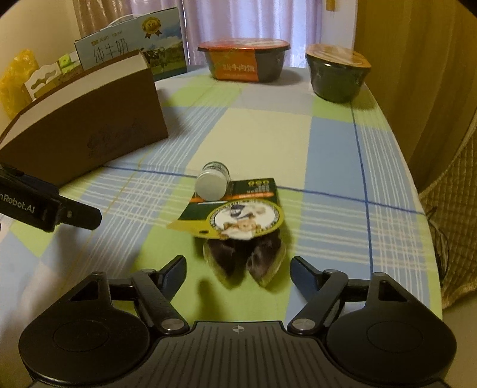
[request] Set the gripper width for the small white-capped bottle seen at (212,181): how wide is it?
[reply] roughly 3.2 cm
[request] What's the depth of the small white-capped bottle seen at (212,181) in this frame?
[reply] roughly 21.5 cm
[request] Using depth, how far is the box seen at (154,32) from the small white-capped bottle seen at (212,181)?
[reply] roughly 48.6 cm
